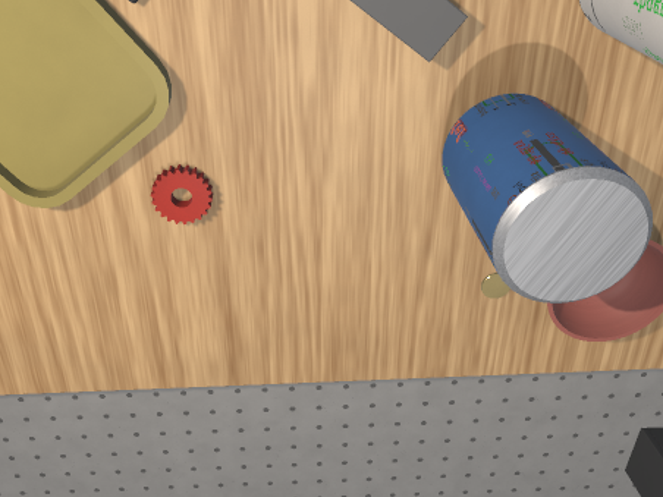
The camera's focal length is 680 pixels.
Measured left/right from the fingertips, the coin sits 14.5 centimetres to the right.
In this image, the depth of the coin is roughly 45.7 centimetres.
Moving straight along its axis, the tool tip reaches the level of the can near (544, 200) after 20.7 centimetres.
